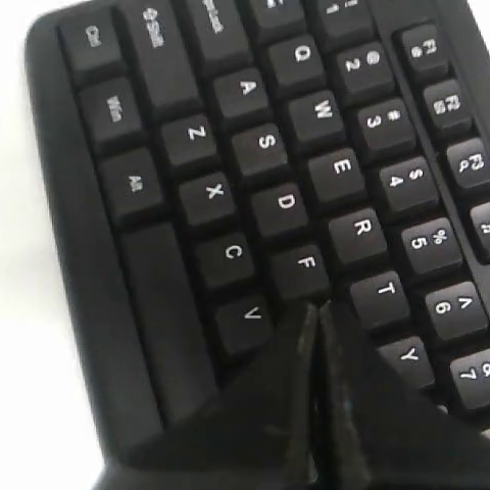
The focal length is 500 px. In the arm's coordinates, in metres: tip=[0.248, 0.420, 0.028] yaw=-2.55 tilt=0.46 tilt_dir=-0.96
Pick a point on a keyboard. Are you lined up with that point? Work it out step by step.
Keyboard: pixel (252, 157)
Spot straight below the gripper: (316, 352)
Error right in the picture: about -0.019 m
Error up in the picture: about 0.055 m
Picture right, in the arm's axes = (cos(yaw), sin(yaw)) = (cos(-2.55), sin(-2.55)) = (-0.830, -0.558)
Picture up, in the arm's axes = (-sin(yaw), cos(yaw)) = (0.558, -0.830)
Move = error right * picture right + error up * picture up = -0.019 * (-0.830, -0.558) + 0.055 * (0.558, -0.830) = (0.046, -0.035) m
New position = tip + move = (0.248, 0.420) + (0.046, -0.035) = (0.294, 0.385) m
Distance to move = sqrt(0.046^2 + (-0.035)^2) = 0.058 m
Lined up (within 0.02 m)? 0.058 >= 0.02, so no
